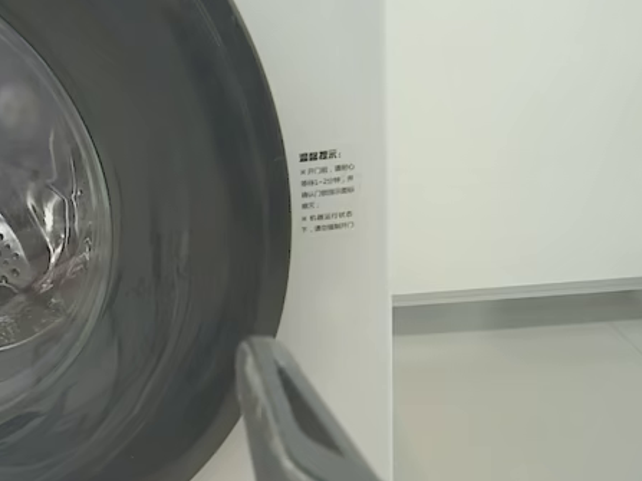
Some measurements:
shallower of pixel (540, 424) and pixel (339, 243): pixel (339, 243)
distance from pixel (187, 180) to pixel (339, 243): 10.3 centimetres
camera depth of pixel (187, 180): 39.2 centimetres
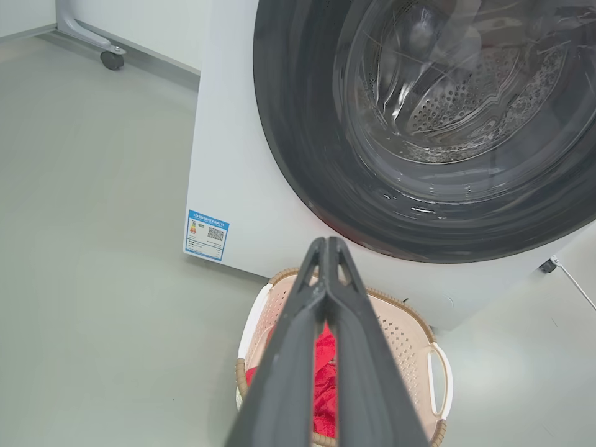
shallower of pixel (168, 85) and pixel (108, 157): pixel (108, 157)
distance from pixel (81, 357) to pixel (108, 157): 49.0 centimetres
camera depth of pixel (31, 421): 37.7 centimetres
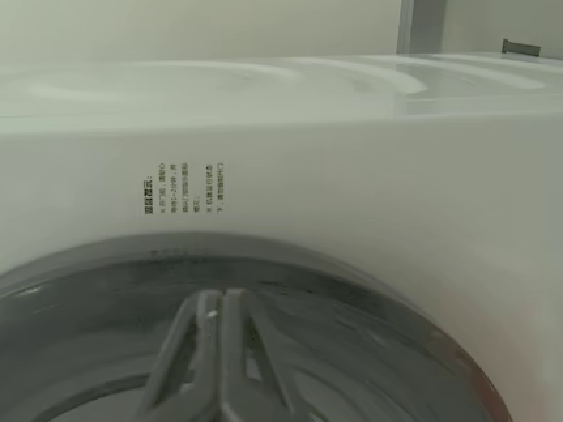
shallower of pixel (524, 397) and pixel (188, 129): pixel (188, 129)
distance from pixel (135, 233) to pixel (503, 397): 28.8 centimetres
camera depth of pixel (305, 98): 46.9 centimetres
